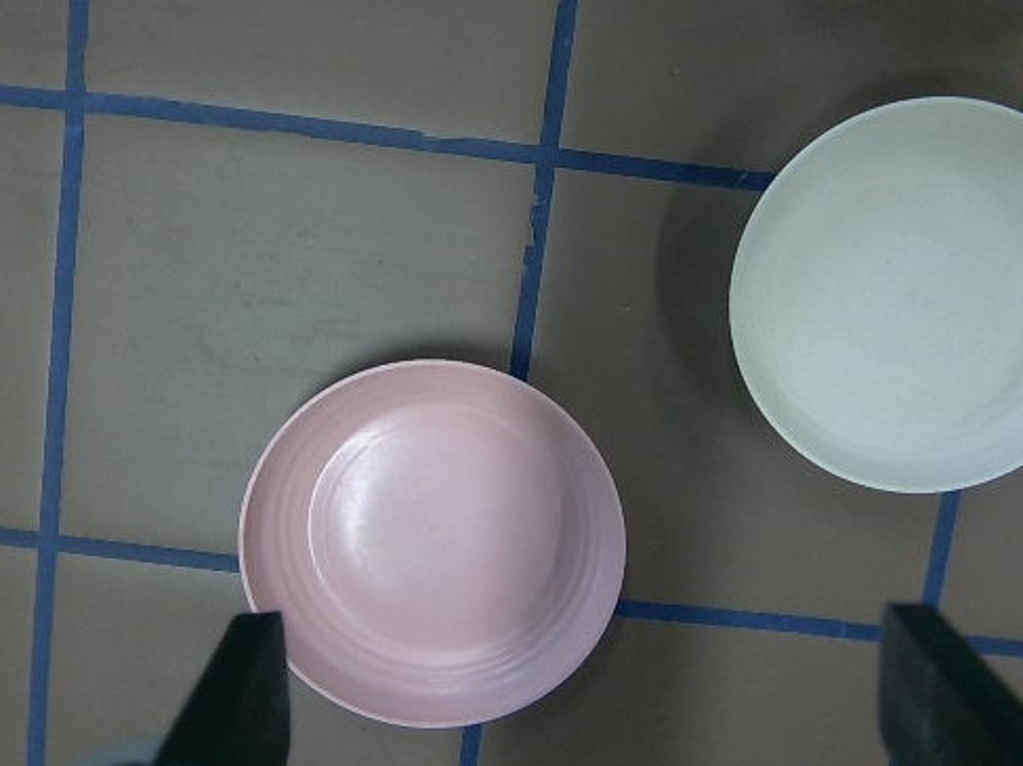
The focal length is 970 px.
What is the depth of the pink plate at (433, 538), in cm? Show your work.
Physical size ≈ 20.3 cm
Opposite edges: (334, 385), (535, 702)
Size in the image = √((535 − 334)² + (702 − 385)²) = 375 px
Distance = focal length × physical size / size in the image = 970 × 20.3 / 375 = 52.5 cm
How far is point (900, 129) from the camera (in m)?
0.483
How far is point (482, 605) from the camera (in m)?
0.539
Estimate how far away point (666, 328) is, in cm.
51.8
